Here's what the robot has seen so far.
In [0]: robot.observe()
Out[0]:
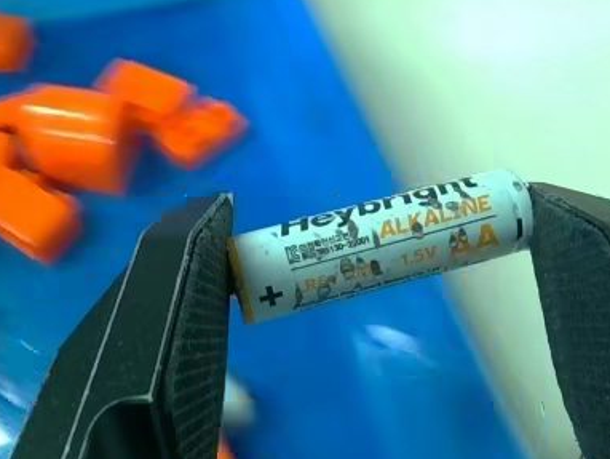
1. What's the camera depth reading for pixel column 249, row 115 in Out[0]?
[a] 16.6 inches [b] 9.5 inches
b
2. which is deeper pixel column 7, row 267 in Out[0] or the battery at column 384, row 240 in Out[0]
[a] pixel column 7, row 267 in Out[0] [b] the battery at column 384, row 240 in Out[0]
a
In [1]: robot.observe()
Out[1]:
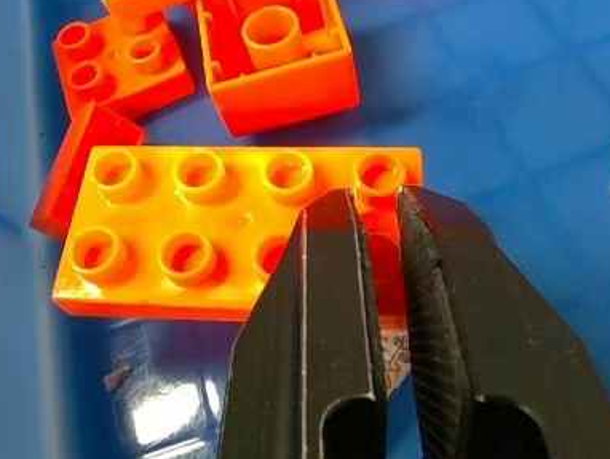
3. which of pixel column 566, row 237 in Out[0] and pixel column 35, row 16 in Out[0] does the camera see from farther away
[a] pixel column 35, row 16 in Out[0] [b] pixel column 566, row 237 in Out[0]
a
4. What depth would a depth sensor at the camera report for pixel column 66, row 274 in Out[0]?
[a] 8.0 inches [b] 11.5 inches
a
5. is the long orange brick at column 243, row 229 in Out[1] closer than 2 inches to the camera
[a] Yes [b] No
b
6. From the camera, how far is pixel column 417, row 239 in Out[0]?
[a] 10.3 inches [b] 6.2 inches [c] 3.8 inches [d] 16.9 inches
c
